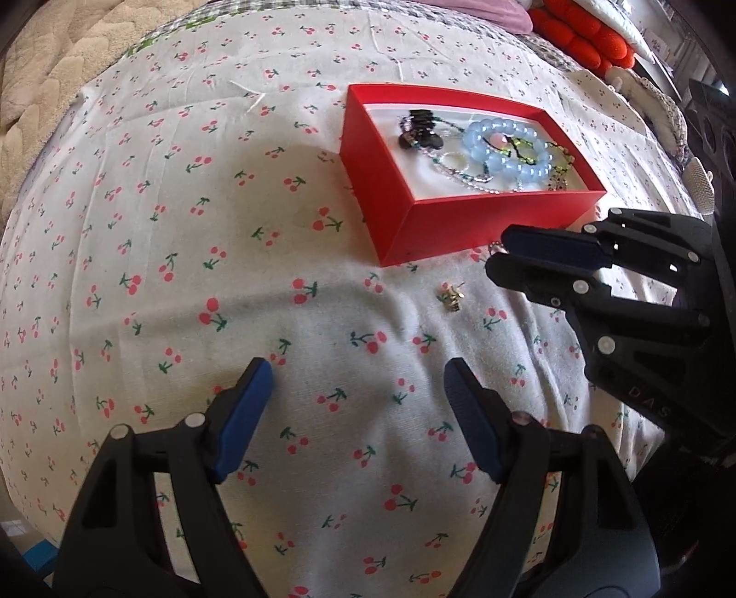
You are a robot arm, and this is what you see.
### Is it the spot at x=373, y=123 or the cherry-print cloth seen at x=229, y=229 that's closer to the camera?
Should be the spot at x=373, y=123.

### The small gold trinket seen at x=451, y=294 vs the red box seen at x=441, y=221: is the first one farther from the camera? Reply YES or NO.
YES

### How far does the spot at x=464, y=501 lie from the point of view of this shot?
The depth is 4.3 in.

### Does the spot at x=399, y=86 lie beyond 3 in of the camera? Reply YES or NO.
YES

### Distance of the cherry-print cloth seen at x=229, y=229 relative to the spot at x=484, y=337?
My estimate is 6.0 in.

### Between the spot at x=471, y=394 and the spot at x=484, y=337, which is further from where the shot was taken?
Probably the spot at x=484, y=337.

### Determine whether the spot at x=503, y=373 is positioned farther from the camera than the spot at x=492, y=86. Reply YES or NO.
NO

